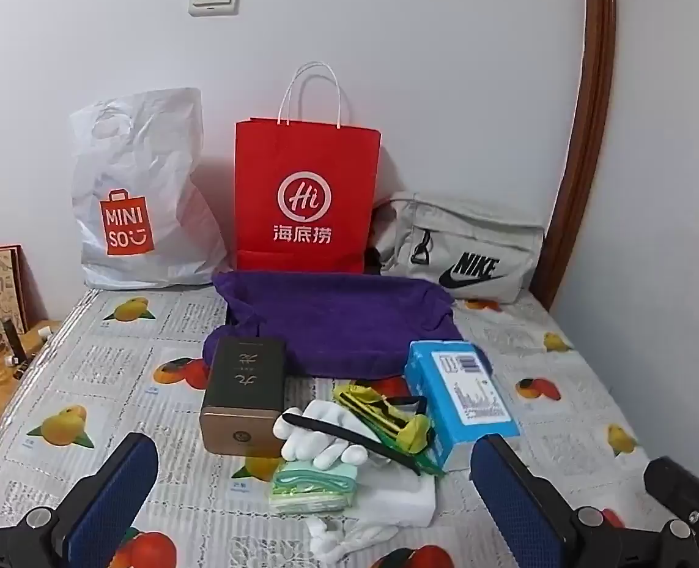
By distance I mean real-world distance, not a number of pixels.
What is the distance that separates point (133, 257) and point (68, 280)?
1.200ft

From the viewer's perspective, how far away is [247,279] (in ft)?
1.94

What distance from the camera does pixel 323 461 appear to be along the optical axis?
26.9 cm

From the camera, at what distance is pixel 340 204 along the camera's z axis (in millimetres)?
611

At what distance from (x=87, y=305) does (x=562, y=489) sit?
0.74 metres

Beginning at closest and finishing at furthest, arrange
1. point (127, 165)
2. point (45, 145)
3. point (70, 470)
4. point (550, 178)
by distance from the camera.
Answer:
point (70, 470)
point (127, 165)
point (45, 145)
point (550, 178)

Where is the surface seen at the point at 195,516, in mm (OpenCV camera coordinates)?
(-135, 204, 267)

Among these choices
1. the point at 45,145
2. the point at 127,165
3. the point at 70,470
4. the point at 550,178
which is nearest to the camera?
the point at 70,470

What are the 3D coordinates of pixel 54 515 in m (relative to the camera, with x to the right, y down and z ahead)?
(-0.064, 0.049, 0.051)

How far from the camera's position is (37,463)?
0.837ft

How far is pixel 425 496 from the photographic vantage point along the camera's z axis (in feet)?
0.94

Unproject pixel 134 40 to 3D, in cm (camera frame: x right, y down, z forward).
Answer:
(-37.8, -47.3, 50.9)

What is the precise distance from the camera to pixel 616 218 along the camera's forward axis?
0.66 meters

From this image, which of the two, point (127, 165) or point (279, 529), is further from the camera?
point (127, 165)

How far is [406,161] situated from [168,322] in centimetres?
53.1

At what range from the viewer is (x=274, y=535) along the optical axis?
0.27 metres

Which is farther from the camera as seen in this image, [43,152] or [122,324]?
[43,152]

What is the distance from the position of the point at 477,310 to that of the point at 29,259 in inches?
39.30

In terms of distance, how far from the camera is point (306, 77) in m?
0.61

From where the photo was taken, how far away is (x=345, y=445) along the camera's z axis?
29.4 centimetres

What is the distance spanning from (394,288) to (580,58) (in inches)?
28.57

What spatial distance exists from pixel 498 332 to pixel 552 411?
0.632ft

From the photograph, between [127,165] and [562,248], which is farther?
[562,248]
